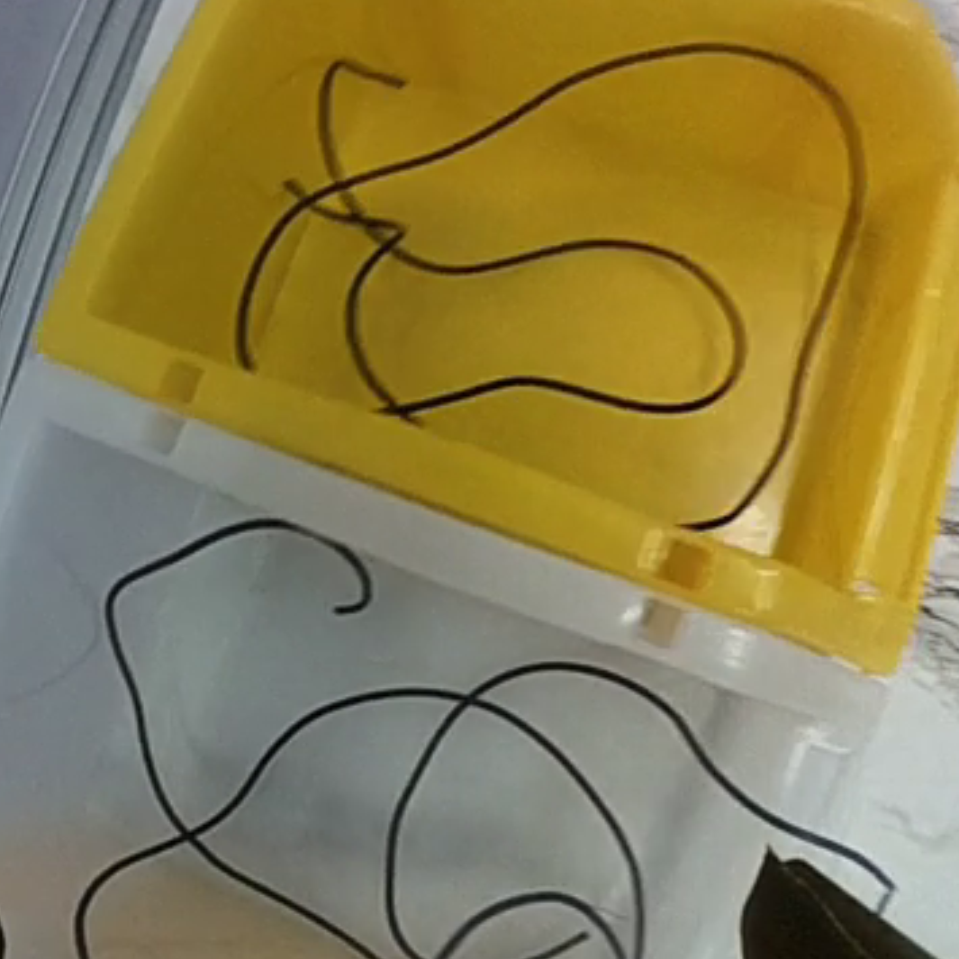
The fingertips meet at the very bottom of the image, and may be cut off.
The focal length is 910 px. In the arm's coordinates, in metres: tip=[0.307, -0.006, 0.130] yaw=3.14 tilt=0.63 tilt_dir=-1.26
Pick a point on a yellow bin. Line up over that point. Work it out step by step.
Yellow bin: at (782, 131)
Where the gripper would land: (482, 757)
Offset right in the picture ≈ 0.078 m
Offset up in the picture ≈ 0.139 m
Picture right, in the arm's axes = (cos(yaw), sin(yaw)) = (cos(3.14), sin(3.14)) = (-1.000, 0.002)
Picture up, in the arm's axes = (-sin(yaw), cos(yaw)) = (-0.002, -1.000)
Move = offset right × picture right + offset up × picture up = 0.078 × (-1.000, 0.002) + 0.139 × (-0.002, -1.000) = (-0.078, -0.139) m
Goal = tip + move = (0.307, -0.006) + (-0.078, -0.139) = (0.229, -0.145) m
Distance to move = √((-0.078)² + (-0.139)²) = 0.159 m
Lined up already (within 0.02 m)? 0.159 ≥ 0.02, so no
